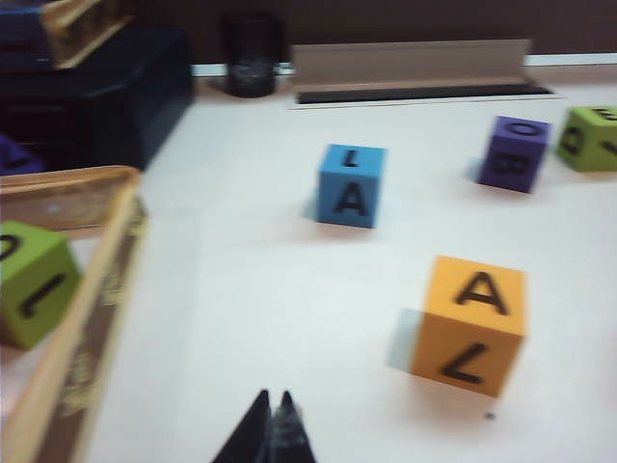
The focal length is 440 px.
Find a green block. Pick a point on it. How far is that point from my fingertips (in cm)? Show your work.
Where the fingertips would meet: at (274, 408), depth: about 9.5 cm
Green block: at (29, 285), depth: about 25.0 cm
Ahead = object depth - fingertip depth = 25.0 - 9.5 = 15.5 cm
Right of the fingertips: about -15.4 cm
Down from the fingertips: about -0.8 cm
Distance = sqrt(ahead^2 + right^2 + down^2) = sqrt(15.5^2 + (-15.4)^2 + (-0.8)^2) = 21.9 cm
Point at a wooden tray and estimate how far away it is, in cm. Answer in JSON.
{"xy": [87, 279], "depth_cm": 24.4}
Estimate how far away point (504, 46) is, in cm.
67.7
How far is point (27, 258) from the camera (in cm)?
24.9
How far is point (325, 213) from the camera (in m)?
0.369
